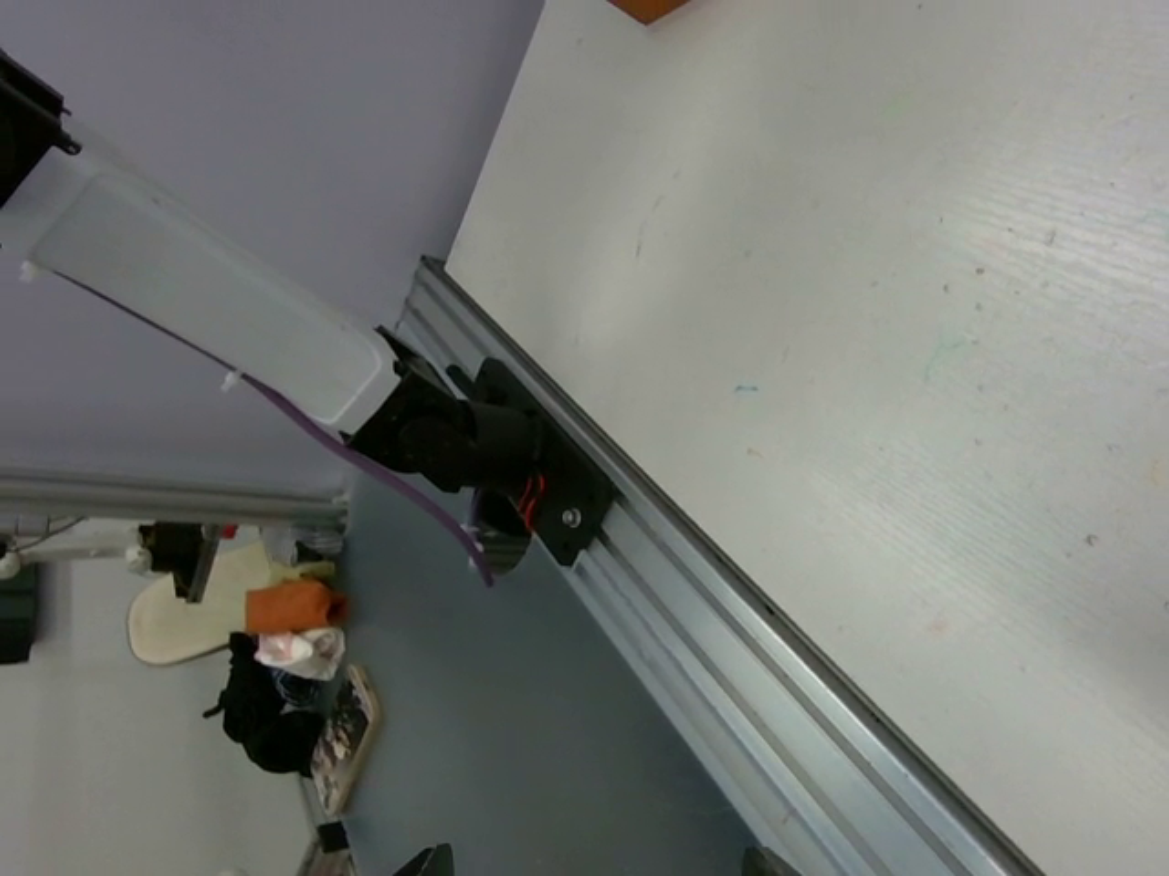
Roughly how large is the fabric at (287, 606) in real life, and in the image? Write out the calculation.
Physical size ≈ 9.2 cm
Opposite edges: (246, 609), (346, 603)
Size in pixels = √((346 - 246)² + (609 - 603)²) = 100 px
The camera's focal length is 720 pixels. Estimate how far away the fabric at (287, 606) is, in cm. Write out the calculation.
Distance from the camera = focal length · physical size / size in pixels = 720 · 9.2 / 100 = 66.2 cm
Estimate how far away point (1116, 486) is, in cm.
25.8
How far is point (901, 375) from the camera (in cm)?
31.4
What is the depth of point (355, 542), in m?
0.682
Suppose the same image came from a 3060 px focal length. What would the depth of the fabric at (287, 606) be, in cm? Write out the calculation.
Distance from the camera = focal length · physical size / size in pixels = 3060 · 9.2 / 100 = 281.5 cm
